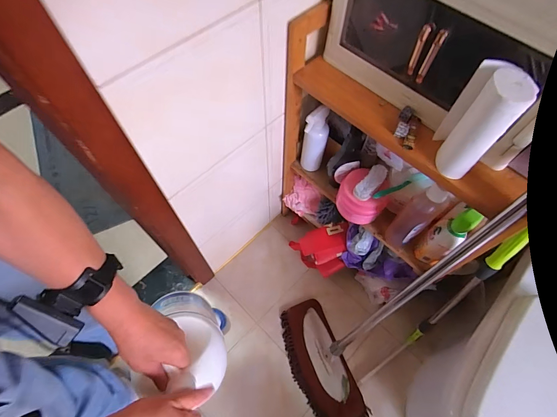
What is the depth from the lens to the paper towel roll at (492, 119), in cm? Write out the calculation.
Opposite edges: (524, 70), (436, 168)
Real size across the view ~ 20.9 cm
Size in pixels = sqrt((524 - 436)**2 + (168 - 70)**2) = 132 px
Focal length ~ 320 px
Distance from the camera = focal length * real size / size in pixels = 320 * 20.9 / 132 = 50.7 cm
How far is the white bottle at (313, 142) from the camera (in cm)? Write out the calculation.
Opposite edges: (320, 104), (311, 171)
Real size across the view ~ 18.3 cm
Size in pixels = sqrt((320 - 311)**2 + (171 - 104)**2) = 68 px
Distance from the camera = focal length * real size / size in pixels = 320 * 18.3 / 68 = 86.1 cm
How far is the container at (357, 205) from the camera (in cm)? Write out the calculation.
Opposite edges: (345, 175), (374, 220)
Real size across the view ~ 14.4 cm
Size in pixels = sqrt((374 - 345)**2 + (220 - 175)**2) = 54 px
Distance from the camera = focal length * real size / size in pixels = 320 * 14.4 / 54 = 85.3 cm
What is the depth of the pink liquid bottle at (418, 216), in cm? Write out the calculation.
Opposite edges: (388, 243), (442, 189)
Real size across the view ~ 18.6 cm
Size in pixels = sqrt((442 - 388)**2 + (243 - 189)**2) = 76 px
Distance from the camera = focal length * real size / size in pixels = 320 * 18.6 / 76 = 78.3 cm
